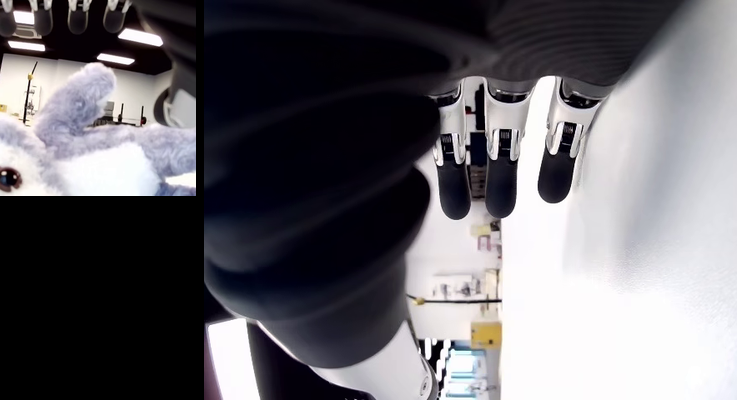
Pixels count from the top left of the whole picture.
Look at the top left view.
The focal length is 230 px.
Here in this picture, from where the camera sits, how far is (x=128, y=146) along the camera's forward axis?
170 mm

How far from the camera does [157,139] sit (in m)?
0.169

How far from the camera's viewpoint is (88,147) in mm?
160

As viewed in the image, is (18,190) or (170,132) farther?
(170,132)

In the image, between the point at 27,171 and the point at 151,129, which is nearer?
the point at 27,171

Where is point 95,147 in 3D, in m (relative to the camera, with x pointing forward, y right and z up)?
(0.161, -0.001, -0.036)

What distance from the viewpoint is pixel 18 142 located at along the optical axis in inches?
5.16

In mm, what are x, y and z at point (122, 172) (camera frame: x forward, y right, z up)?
(152, 18, -52)

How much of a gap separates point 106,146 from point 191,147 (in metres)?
0.065

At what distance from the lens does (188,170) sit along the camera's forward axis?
160 millimetres

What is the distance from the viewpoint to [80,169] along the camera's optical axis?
14.3 cm

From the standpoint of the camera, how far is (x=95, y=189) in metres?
0.138

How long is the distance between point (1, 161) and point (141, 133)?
11.1 centimetres

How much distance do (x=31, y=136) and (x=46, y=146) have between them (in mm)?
12

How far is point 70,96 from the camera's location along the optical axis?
7.00 inches

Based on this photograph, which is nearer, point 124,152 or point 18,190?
point 18,190

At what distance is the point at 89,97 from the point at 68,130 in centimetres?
3.1
